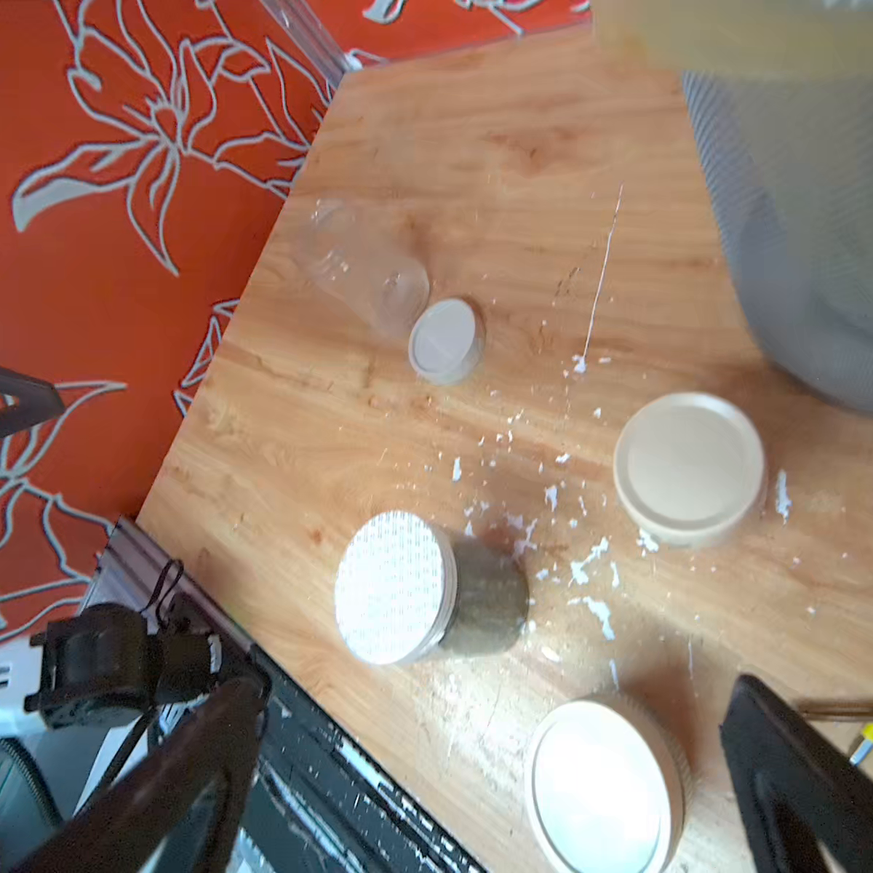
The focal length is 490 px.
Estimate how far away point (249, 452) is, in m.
0.607
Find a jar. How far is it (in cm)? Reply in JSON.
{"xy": [428, 592], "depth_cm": 28.5}
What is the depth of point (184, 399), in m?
0.747
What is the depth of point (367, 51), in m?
0.757
